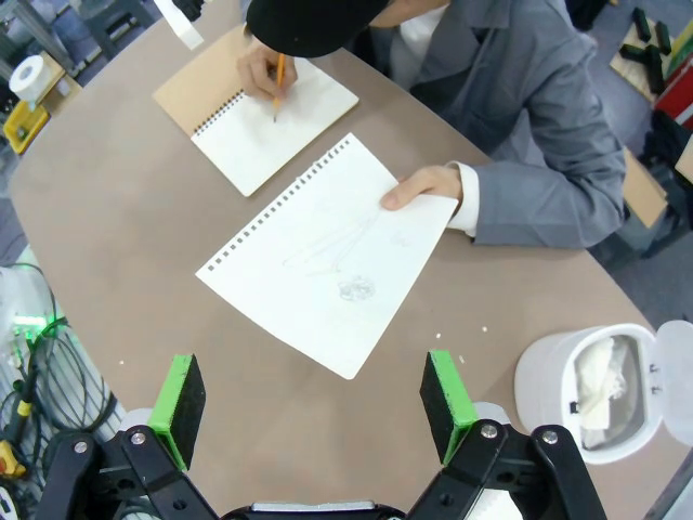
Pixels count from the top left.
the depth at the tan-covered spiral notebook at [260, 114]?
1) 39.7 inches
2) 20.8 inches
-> 2)
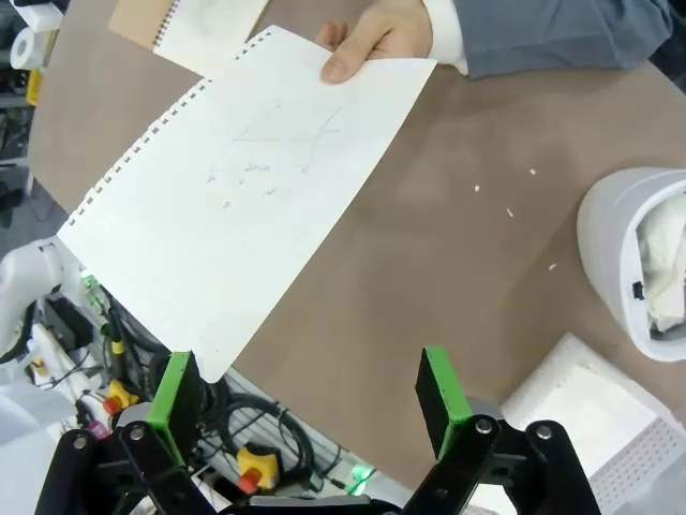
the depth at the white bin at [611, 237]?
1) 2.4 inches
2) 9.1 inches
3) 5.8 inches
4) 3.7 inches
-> 2)
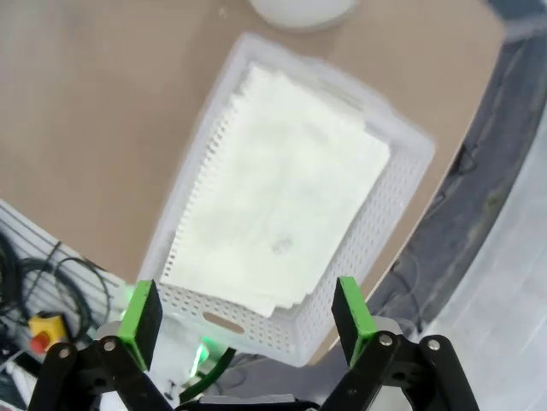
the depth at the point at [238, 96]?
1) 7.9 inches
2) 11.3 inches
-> 2)
